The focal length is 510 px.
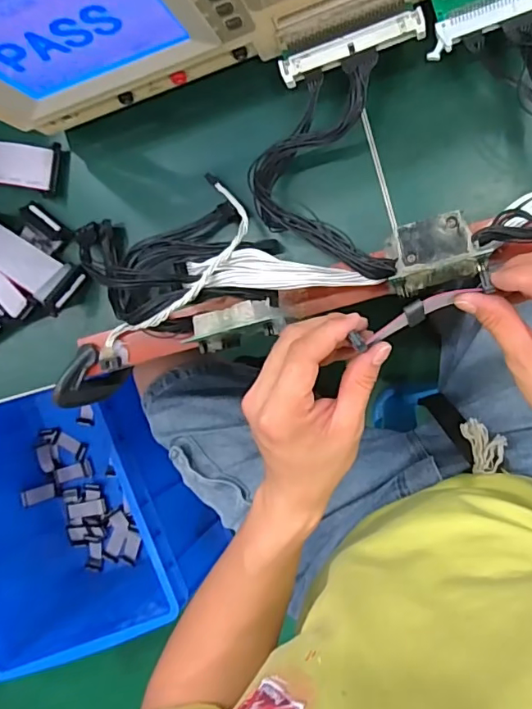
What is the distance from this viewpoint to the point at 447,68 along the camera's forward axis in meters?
0.352

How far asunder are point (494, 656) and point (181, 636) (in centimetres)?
26.5

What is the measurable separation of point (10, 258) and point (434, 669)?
0.403 meters

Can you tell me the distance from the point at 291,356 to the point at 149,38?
223 millimetres

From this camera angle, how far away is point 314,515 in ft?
1.173

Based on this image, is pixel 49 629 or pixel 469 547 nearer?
pixel 469 547

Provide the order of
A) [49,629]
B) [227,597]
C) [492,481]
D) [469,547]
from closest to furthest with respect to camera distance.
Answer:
[469,547] < [227,597] < [492,481] < [49,629]

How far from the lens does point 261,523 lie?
371mm

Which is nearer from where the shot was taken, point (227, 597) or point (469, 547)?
point (469, 547)

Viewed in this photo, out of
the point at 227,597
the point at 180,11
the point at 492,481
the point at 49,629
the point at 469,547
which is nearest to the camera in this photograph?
the point at 180,11

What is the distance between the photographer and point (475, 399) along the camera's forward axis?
0.533 meters

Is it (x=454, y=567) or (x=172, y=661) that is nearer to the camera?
(x=454, y=567)

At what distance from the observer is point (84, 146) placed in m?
0.444

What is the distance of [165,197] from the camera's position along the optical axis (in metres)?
0.431

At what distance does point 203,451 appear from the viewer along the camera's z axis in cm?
65.1

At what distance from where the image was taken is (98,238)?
1.437ft

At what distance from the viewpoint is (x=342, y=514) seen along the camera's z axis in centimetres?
55.3

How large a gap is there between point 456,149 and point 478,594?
30.3cm

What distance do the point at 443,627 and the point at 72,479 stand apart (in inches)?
49.07

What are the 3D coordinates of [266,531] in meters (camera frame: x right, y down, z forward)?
(0.004, 0.122, 0.367)

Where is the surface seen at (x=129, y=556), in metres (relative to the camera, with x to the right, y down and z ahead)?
(-0.307, 0.474, 1.310)

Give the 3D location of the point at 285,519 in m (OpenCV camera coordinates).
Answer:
(0.017, 0.111, 0.356)

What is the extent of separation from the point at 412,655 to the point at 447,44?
36.6cm
